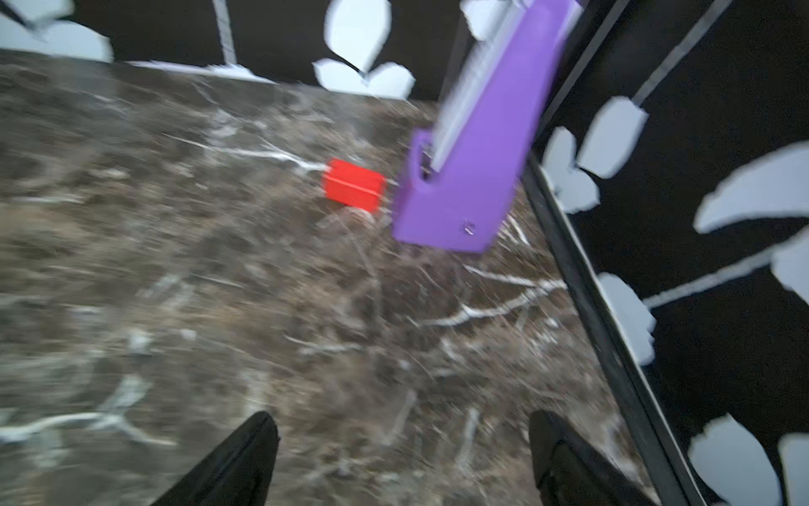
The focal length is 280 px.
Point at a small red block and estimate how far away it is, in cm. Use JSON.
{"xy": [354, 183], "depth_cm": 28.8}
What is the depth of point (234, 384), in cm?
20.7
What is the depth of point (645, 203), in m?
0.339
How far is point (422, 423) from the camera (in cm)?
22.1
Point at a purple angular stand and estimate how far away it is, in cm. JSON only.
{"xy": [472, 176], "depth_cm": 23.9}
